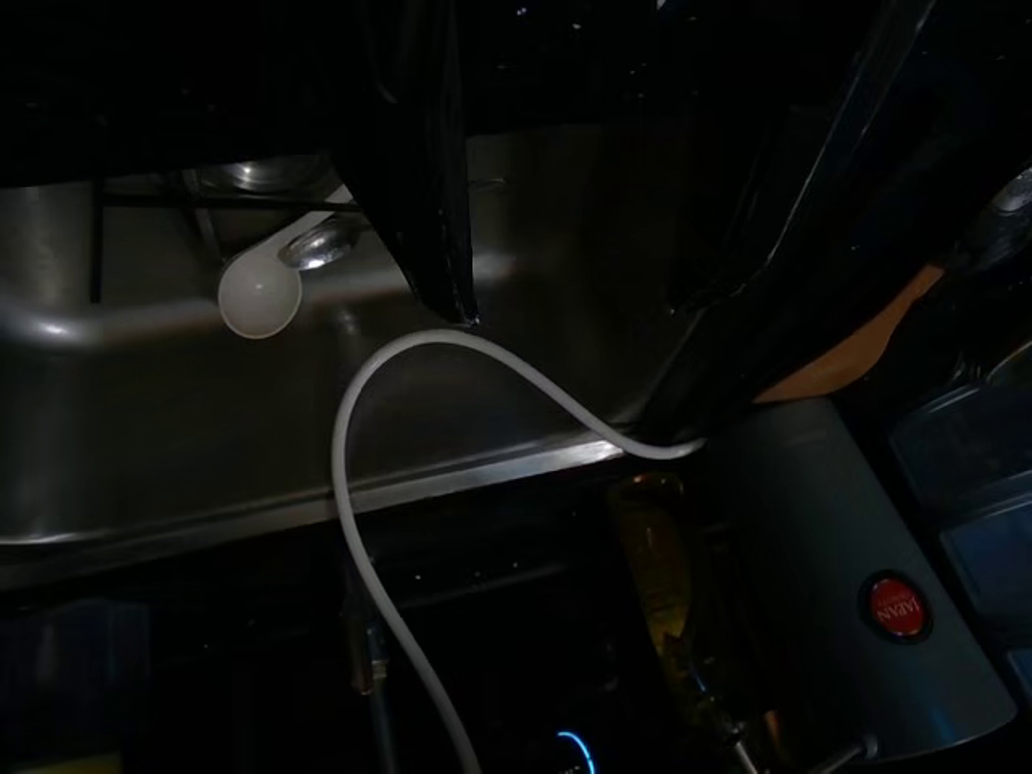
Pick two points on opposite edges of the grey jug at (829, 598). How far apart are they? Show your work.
True size: about 12.2 cm
Opposite edges: (774, 633), (918, 545)
Size in the image = sqrt((918 - 774)^2 + (633 - 545)^2) = 169 px
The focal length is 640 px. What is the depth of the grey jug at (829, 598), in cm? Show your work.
Depth = focal length * true size / size in the image = 640 * 12.2 / 169 = 46.2 cm
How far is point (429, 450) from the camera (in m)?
0.531
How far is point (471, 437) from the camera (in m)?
0.537
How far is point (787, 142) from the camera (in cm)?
6.6
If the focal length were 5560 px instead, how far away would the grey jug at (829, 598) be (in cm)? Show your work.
Depth = focal length * true size / size in the image = 5560 * 12.2 / 169 = 401.4 cm
